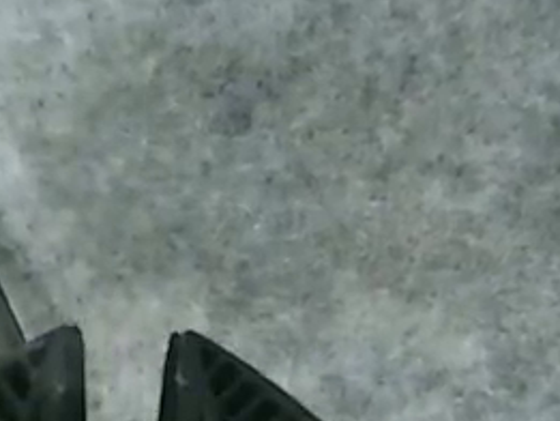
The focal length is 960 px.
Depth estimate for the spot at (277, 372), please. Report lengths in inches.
5.4in.
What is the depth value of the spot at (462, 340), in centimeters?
Maybe 13.9cm.
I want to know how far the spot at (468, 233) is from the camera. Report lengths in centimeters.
Around 13.7cm.
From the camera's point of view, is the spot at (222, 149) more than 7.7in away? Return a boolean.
False
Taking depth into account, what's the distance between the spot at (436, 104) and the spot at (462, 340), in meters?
Around 0.033m, point to point.
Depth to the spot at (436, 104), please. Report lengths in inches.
It's 5.2in away.
